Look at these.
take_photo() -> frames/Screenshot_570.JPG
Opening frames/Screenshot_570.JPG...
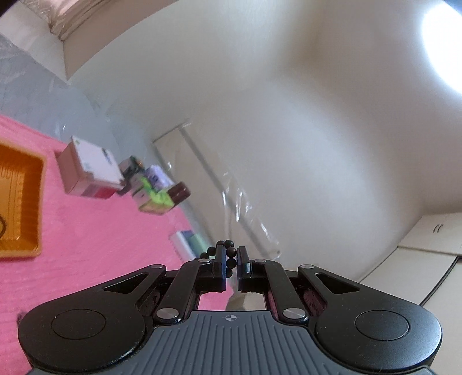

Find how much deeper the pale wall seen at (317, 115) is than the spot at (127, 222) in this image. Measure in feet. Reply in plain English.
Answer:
Looks like 4.3 feet.
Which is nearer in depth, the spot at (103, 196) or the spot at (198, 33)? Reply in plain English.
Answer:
The spot at (103, 196).
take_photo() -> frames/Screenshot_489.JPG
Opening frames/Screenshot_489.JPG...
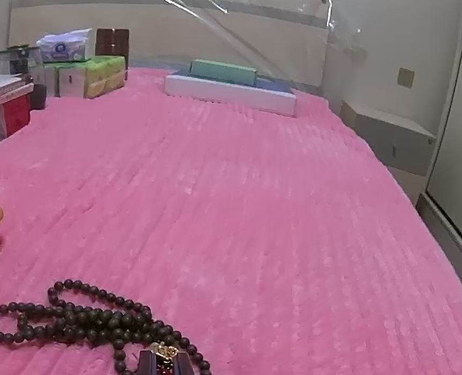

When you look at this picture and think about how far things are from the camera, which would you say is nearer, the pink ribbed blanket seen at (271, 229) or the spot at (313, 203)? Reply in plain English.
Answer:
The nearer one is the pink ribbed blanket seen at (271, 229).
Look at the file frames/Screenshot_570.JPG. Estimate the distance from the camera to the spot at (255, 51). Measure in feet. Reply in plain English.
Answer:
It's about 5.5 feet away.
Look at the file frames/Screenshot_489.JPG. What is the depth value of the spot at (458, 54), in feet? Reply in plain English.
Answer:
That's 6.0 feet.
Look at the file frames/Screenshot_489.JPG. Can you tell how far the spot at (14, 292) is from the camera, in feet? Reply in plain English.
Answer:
About 0.9 feet from the camera.
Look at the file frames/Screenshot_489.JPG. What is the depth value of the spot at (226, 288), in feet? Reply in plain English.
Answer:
I'd estimate 1.1 feet.
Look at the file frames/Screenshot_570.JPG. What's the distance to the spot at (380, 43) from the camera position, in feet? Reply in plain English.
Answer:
4.2 feet, roughly.
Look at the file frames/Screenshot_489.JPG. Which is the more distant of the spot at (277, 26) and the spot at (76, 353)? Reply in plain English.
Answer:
The spot at (277, 26) is more distant.
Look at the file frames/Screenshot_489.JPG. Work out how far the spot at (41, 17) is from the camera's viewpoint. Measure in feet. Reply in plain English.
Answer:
Estimated at 6.0 feet.
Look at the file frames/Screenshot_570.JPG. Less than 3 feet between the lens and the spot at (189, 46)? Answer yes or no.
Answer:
No.
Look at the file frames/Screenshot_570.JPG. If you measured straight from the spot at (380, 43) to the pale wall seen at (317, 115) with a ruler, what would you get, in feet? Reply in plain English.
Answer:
roughly 3.7 feet
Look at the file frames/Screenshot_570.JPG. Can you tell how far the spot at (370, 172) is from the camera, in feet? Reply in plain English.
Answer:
Roughly 6.5 feet.
